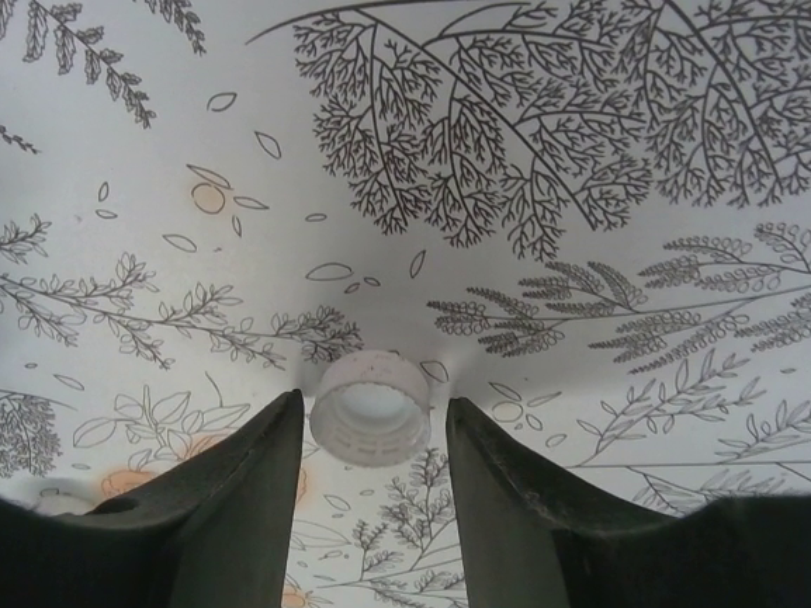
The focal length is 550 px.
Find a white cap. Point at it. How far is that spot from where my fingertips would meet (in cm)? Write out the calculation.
Where the fingertips would meet: pixel (372, 405), depth ≈ 14.9 cm
White cap: pixel (371, 406), depth ≈ 15.0 cm
Forward = object depth - fingertip depth = 15.0 - 14.9 = 0.1 cm
Right of the fingertips ≈ 0.0 cm
Down from the fingertips ≈ 0.0 cm
Distance = √(forward² + right² + down²) = √(0.1² + 0.0² + 0.0²) = 0.1 cm
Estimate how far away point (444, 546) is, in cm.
18.9
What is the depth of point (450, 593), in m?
0.20
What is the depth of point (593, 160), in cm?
11.2
